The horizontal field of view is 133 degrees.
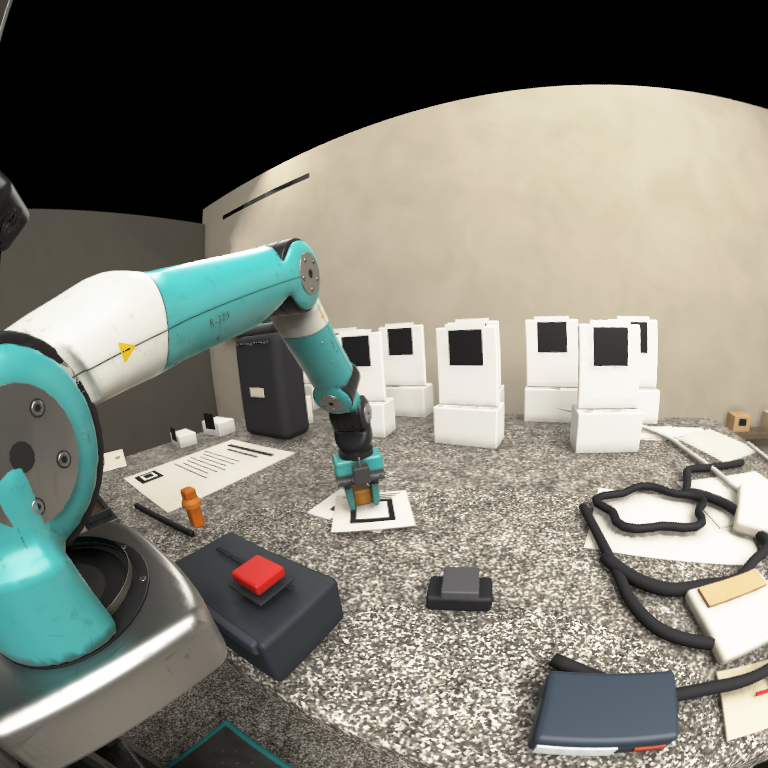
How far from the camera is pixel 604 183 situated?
1278 millimetres

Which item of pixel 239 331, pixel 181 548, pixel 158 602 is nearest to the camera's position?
pixel 158 602

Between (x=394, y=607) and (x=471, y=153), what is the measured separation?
2.117 metres

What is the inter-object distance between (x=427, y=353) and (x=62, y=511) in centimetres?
191.8

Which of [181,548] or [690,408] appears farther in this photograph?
[690,408]

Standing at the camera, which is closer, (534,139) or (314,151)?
(534,139)

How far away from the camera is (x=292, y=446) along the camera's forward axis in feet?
3.673

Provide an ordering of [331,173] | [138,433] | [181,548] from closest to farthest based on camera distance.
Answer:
[181,548], [331,173], [138,433]

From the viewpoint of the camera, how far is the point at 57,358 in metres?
0.106

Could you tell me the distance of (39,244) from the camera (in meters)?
1.359

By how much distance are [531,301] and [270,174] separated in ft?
7.532

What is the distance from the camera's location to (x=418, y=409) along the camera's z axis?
1.384m

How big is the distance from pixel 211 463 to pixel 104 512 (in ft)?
1.408

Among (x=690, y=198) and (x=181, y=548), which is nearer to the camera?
(x=181, y=548)

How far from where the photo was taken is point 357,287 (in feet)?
6.879

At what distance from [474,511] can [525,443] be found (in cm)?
44.1

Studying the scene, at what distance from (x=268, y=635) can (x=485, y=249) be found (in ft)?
6.134

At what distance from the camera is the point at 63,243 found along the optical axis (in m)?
1.550

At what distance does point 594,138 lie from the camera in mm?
1227

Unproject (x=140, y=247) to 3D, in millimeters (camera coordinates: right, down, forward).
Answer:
(-2156, -1209, 2206)

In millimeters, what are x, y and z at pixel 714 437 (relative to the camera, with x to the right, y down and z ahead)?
(1108, 179, 705)

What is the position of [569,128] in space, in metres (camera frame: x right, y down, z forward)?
(1.055, -1.453, 1.278)

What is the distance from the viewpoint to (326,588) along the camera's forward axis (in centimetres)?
34.2
